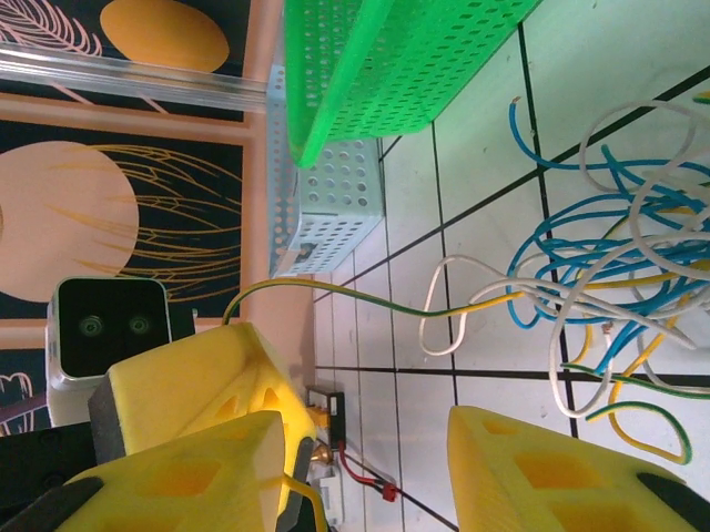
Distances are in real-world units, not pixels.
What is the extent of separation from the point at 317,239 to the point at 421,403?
0.192 m

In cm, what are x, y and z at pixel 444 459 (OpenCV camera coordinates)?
(6.1, 12.9, 29.9)

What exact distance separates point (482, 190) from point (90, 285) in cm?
21.2

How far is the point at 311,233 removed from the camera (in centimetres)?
41.8

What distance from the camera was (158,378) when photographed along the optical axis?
10.6 cm

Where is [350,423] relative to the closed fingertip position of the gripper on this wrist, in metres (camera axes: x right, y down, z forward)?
(-0.007, 0.141, 0.406)

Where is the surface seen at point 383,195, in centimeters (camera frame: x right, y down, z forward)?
(2.7, -7.1, 41.6)

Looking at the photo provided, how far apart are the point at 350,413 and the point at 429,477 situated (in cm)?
19.3

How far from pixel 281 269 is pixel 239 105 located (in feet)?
1.414

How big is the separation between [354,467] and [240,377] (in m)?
0.421

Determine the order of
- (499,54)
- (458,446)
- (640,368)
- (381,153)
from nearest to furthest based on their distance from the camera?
(458,446) → (640,368) → (499,54) → (381,153)

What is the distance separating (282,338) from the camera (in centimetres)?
73.6

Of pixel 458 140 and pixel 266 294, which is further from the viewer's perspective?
pixel 266 294

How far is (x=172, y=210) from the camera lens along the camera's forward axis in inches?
28.60

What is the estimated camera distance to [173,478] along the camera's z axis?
0.072m

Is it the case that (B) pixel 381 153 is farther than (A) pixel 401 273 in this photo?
Yes

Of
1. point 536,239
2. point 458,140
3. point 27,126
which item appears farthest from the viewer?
point 27,126

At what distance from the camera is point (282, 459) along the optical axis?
0.093 meters

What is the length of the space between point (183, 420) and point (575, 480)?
0.081 metres

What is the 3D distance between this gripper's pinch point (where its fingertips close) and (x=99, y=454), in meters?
0.078

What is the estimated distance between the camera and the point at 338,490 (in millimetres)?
529

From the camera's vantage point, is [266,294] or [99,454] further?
[266,294]

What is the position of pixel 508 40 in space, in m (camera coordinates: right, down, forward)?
(0.085, -0.128, 0.241)

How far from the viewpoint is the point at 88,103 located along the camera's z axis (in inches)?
28.10

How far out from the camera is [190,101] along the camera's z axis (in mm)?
759

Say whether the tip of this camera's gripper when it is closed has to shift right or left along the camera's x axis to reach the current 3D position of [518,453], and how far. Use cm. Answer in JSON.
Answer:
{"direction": "right", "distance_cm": 2.4}

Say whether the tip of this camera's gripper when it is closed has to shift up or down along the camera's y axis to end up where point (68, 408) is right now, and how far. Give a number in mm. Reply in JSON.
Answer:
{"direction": "down", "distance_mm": 20}
